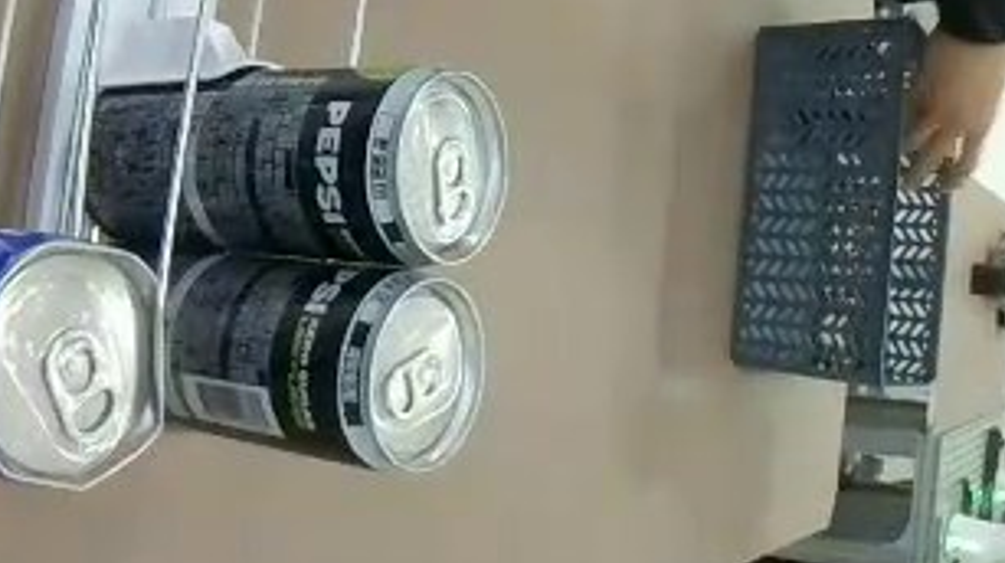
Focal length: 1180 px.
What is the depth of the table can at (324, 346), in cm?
32.4
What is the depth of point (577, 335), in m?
0.713
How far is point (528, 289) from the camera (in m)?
0.657
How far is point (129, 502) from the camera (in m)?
0.418
